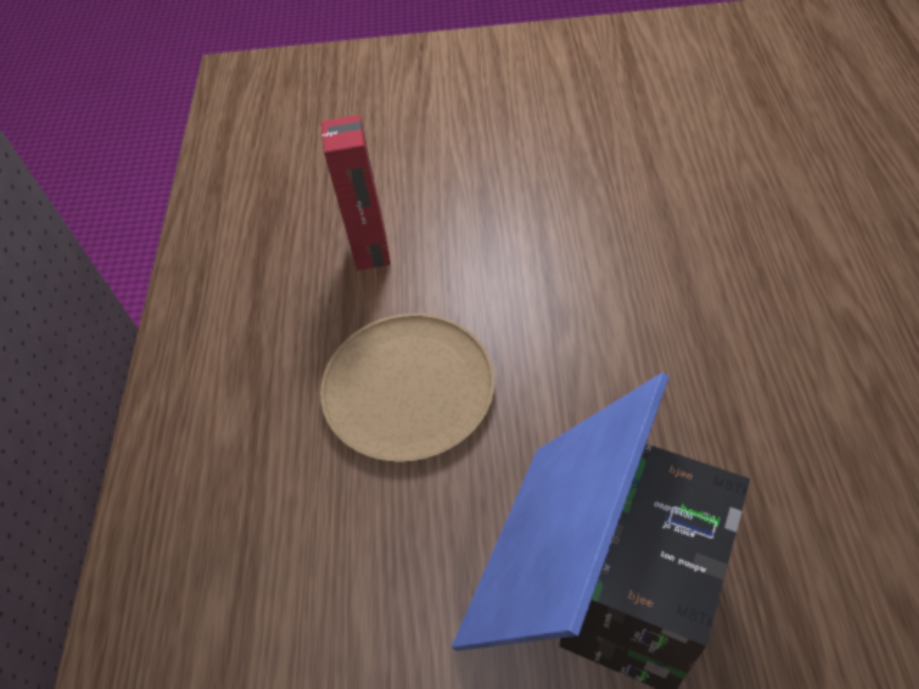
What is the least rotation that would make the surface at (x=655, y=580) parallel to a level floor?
0 degrees.
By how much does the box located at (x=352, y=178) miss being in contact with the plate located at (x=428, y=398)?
6.2 cm.
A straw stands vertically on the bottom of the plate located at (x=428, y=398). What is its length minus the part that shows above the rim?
0.7 cm.
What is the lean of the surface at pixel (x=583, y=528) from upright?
27 degrees.
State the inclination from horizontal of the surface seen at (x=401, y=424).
0 degrees.
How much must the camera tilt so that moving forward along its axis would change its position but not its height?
54 degrees.
